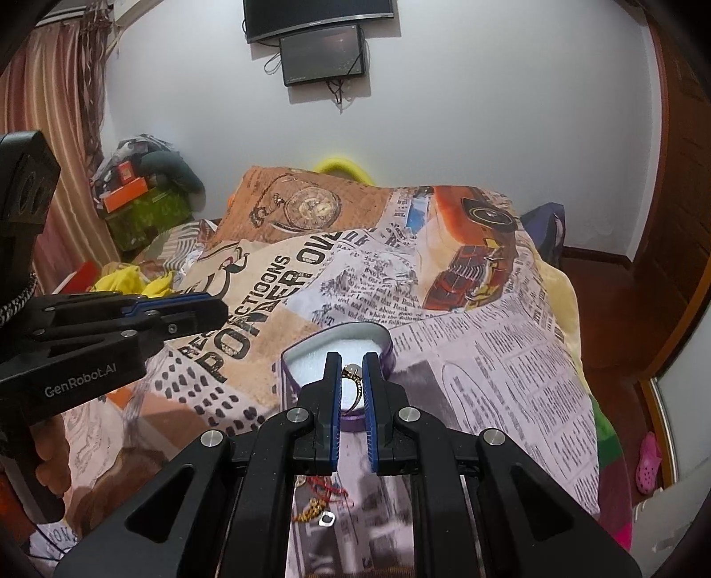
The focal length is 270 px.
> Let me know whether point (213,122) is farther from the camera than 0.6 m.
yes
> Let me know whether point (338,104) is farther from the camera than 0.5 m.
yes
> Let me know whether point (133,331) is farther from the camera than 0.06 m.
yes
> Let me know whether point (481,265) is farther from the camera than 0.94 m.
no
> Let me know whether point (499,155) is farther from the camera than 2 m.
no
